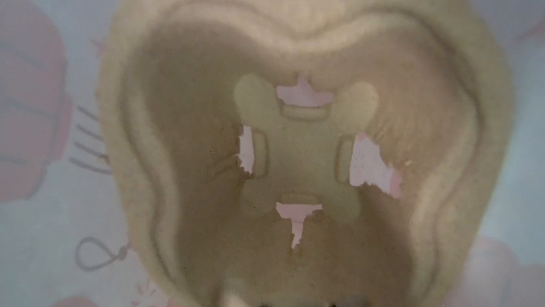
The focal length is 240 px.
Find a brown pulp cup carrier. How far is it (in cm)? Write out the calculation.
Location: (218, 34)
Opposite edges: (117, 186), (494, 186)
Size in the image = 494 − 117 = 377 px
True size ≈ 9.9 cm
Distance = focal length × true size ÷ size in the image = 240 × 9.9 ÷ 377 = 6.3 cm
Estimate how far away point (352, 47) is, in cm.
5.7
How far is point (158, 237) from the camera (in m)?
0.077
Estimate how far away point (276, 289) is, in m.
0.091
